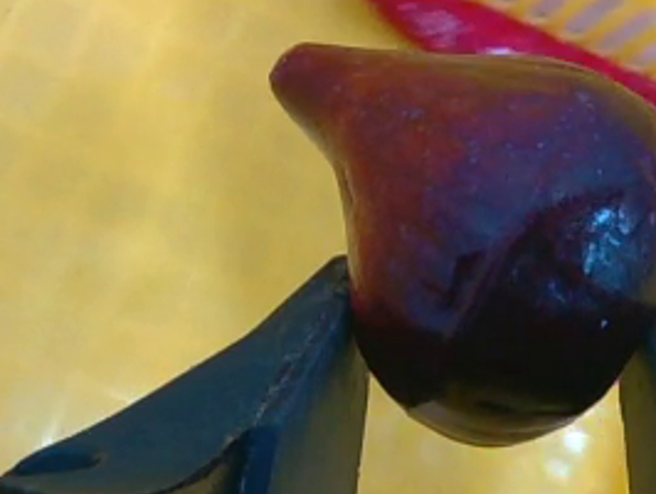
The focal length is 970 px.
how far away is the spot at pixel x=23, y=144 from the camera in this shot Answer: About 34 cm
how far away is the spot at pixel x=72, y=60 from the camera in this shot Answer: About 34 cm
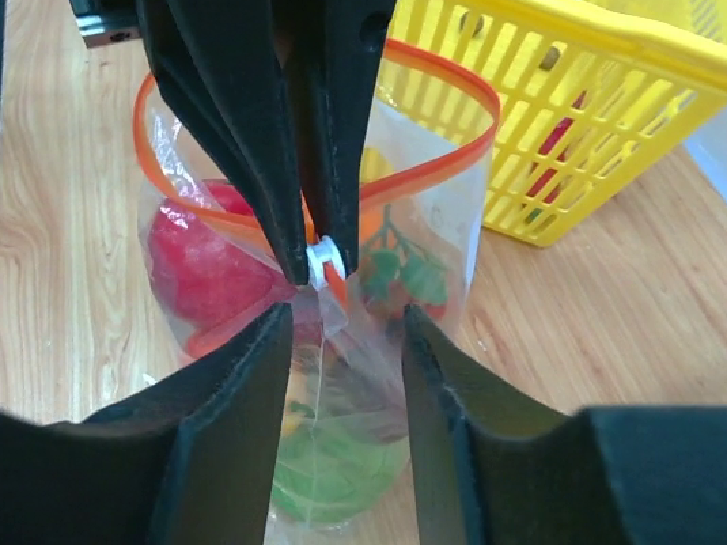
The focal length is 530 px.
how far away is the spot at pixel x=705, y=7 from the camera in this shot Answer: About 37 cm
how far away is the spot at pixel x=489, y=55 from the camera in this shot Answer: About 32 cm
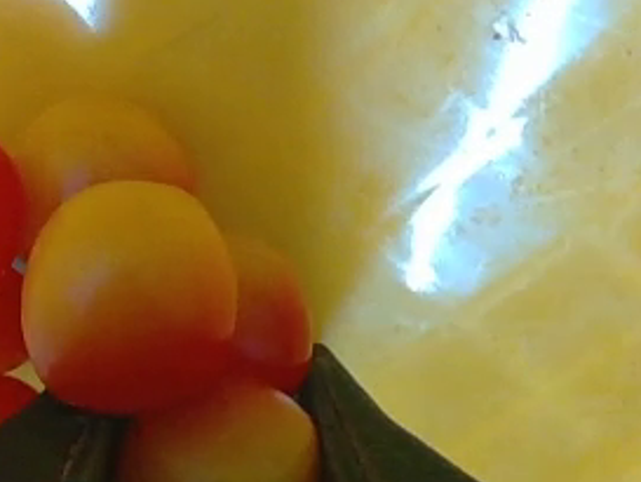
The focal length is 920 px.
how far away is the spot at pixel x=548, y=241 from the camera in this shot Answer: About 14 cm
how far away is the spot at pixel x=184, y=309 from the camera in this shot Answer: About 10 cm
